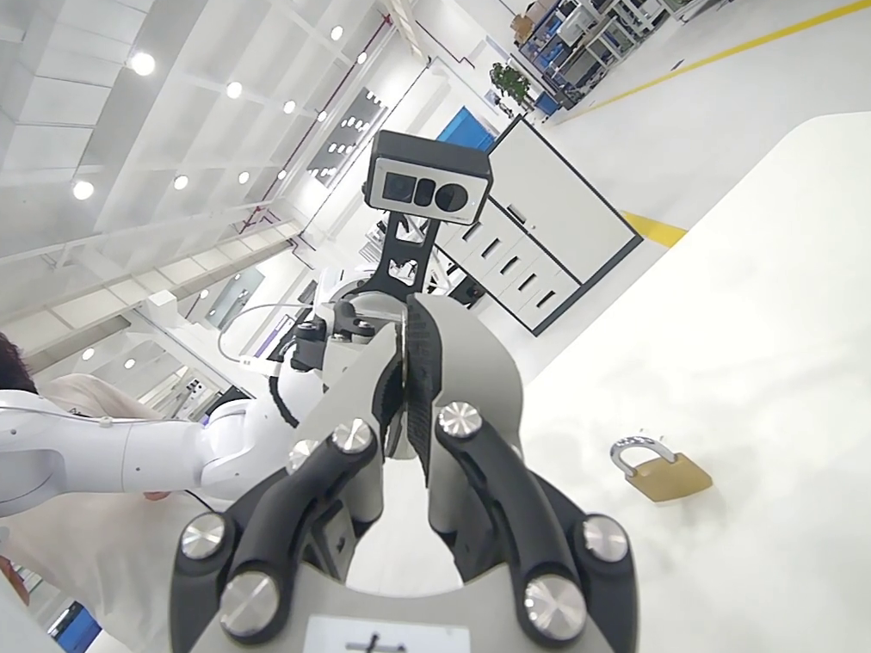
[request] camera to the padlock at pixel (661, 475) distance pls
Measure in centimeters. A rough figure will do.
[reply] 27 centimeters
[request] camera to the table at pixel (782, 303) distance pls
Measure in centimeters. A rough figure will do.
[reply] 29 centimeters
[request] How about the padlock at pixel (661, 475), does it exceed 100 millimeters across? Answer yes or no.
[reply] No
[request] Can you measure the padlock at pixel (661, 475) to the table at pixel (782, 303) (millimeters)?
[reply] 158 millimeters
